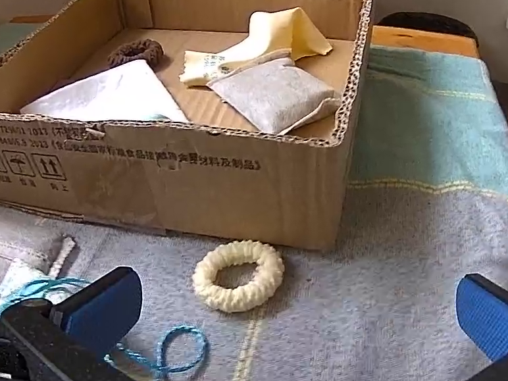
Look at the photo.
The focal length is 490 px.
The width of the cream scrunchie is 4.6 centimetres.
In this image, the depth of the cream scrunchie is roughly 24.7 centimetres.
The image puts the grey fabric pouch at pixel (278, 97) at a depth of 32.0 centimetres.
